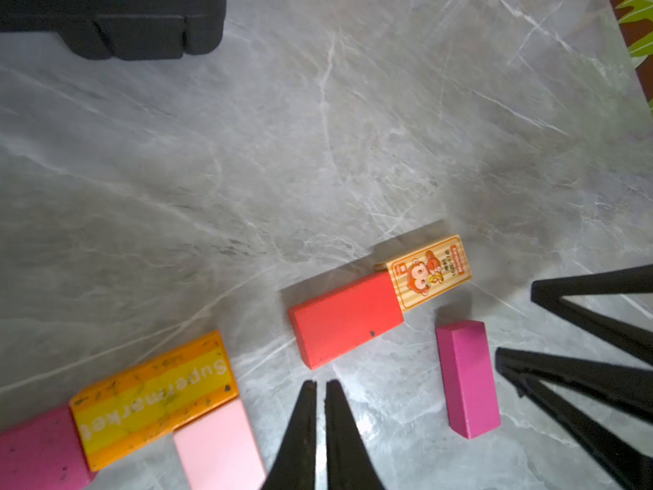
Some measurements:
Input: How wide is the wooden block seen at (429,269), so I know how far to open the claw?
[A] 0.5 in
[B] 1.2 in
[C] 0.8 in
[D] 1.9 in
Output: B
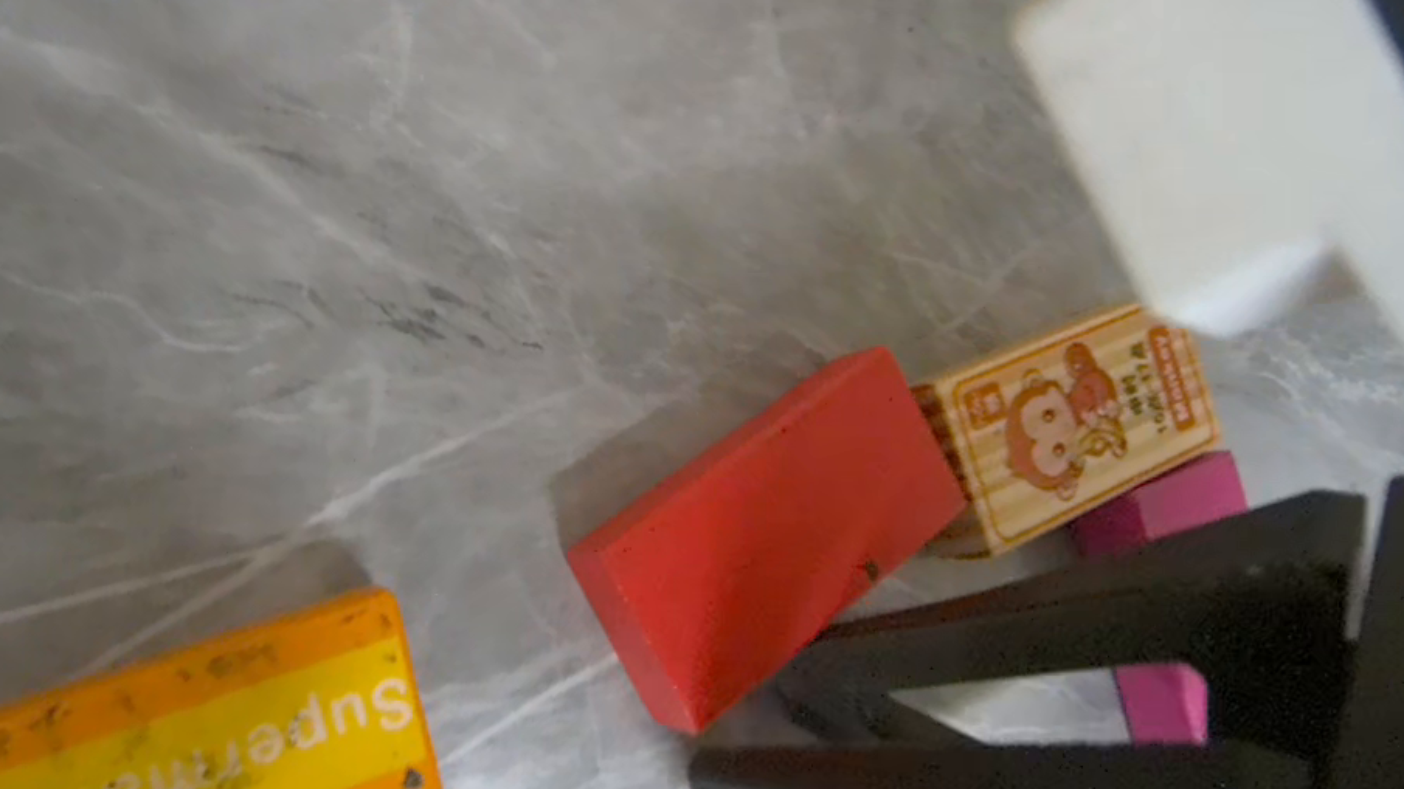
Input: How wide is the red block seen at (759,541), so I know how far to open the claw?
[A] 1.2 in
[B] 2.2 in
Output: A
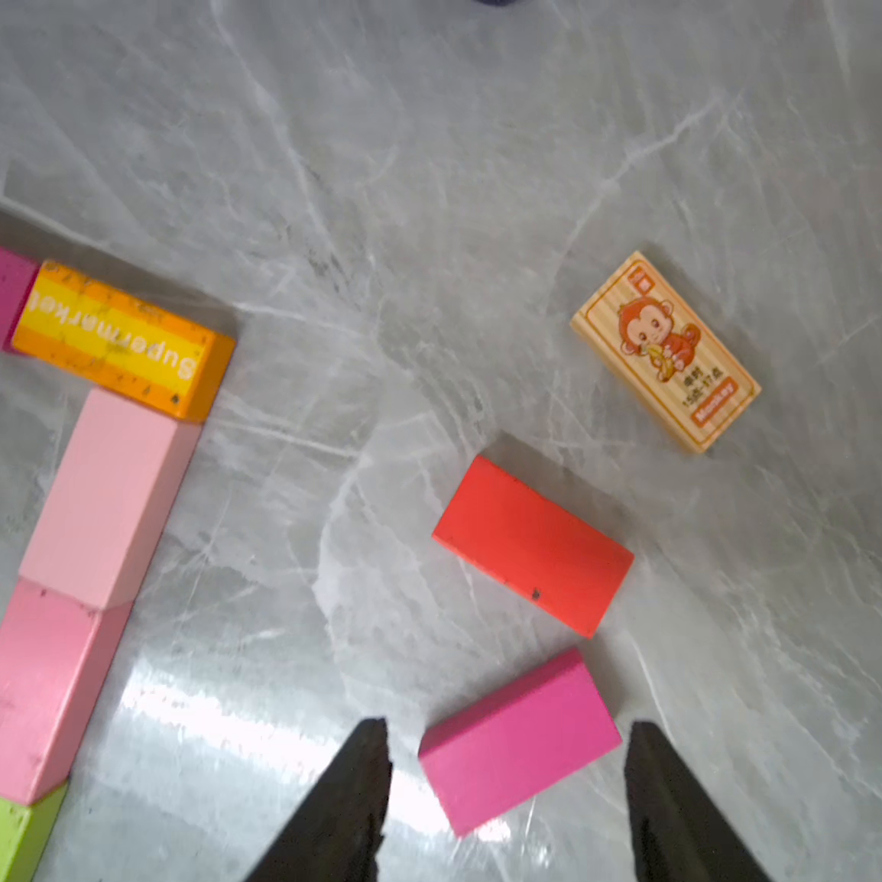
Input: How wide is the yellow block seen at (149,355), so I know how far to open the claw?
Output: 1.1 in
